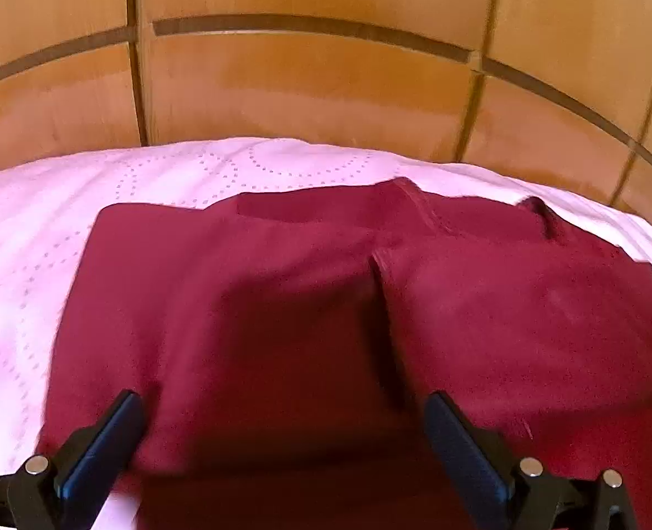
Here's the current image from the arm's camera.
[request] What's the range from the camera to the point at (560, 375)?
[reply] It's about 0.132 metres away.
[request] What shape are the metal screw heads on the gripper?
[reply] Round
[request] Work out how far the wooden panels seen at (309, 72) is from the camera's viewpoint.
[reply] I'd estimate 0.334 metres.
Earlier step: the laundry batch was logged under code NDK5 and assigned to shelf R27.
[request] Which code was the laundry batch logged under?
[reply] NDK5
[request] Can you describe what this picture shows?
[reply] A dark red piece of clothing or fabric lies folded on a pale pink sheet in front of a curved wooden surface, with two black gripper fingers at the bottom edge.
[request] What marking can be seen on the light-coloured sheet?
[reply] It has curving lines of small dots.
